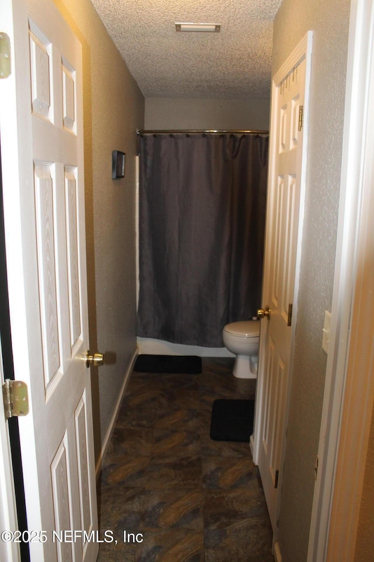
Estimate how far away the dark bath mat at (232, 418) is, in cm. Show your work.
Edges: (210, 421), (253, 421)
True size: about 28.6 cm
Size in the image = 253 - 210 = 43 px
Focal length: about 440 px
Distance from the camera = focal length * true size / size in the image = 440 * 28.6 / 43 = 292.7 cm
